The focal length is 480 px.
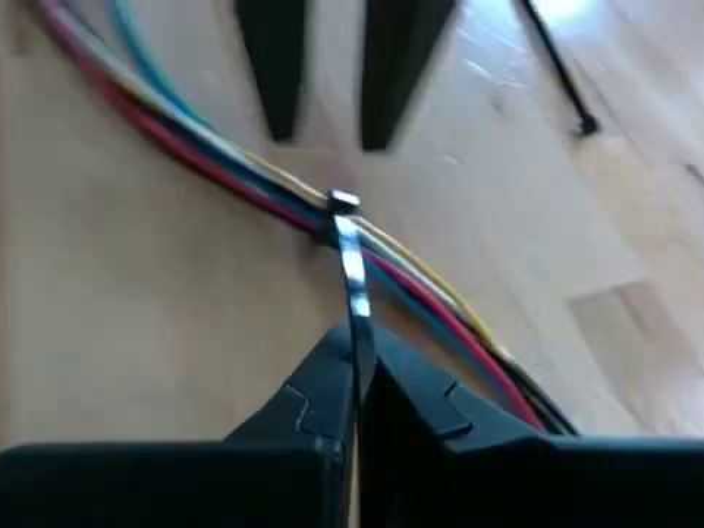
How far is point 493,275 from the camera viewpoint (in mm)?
164

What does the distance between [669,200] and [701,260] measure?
3.0 centimetres

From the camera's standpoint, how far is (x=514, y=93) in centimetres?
21.9

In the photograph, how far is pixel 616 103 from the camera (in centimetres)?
24.1

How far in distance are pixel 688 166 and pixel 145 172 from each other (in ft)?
0.781

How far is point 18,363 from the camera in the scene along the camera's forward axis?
4.19 inches

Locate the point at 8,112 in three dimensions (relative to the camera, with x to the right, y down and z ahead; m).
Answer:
(-0.105, -0.047, 0.137)

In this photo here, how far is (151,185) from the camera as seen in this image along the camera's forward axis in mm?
140

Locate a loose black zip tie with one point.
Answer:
[556,66]

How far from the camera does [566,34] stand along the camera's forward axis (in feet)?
0.853

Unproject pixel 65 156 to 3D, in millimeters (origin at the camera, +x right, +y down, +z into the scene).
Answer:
(-86, -32, 136)

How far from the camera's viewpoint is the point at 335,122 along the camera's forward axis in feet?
0.578

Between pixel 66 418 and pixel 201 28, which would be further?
pixel 201 28

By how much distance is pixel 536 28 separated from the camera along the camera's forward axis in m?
0.253

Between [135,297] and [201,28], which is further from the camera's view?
[201,28]

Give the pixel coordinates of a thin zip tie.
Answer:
(351, 279)

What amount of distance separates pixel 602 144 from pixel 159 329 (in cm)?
20.2

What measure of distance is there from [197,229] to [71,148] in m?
0.047
